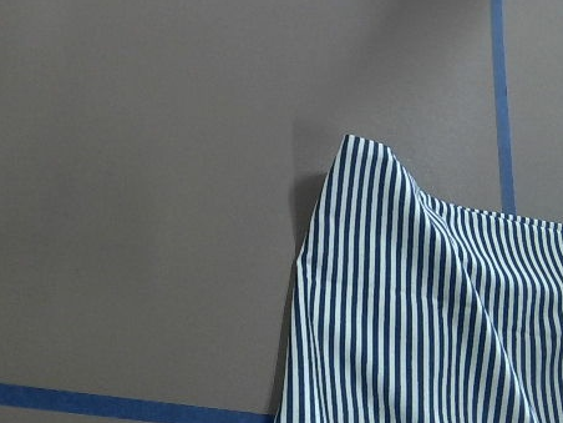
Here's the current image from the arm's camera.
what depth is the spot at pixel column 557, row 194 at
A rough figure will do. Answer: 40 cm
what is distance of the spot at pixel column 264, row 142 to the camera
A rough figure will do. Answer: 36 cm
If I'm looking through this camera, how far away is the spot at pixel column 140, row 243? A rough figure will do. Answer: 32 cm
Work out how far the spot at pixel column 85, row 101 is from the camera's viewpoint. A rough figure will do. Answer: 34 cm
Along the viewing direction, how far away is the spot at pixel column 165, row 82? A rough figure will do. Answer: 36 cm
